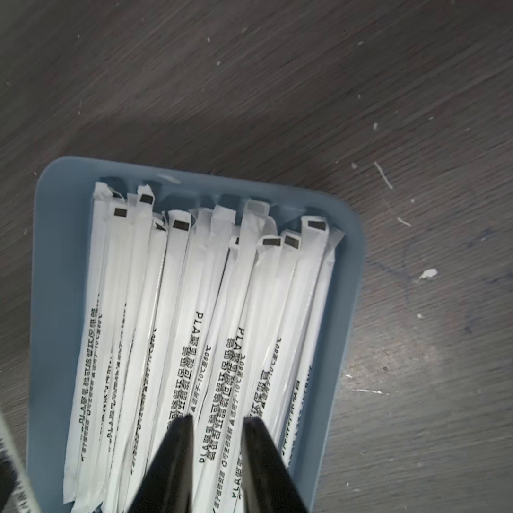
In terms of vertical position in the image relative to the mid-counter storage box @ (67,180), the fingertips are further down.
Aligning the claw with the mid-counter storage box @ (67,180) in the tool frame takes 9.8 cm to the left and 3.7 cm up.
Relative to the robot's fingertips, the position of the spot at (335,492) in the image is lower.
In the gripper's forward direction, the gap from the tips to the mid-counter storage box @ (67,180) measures 12.6 cm.
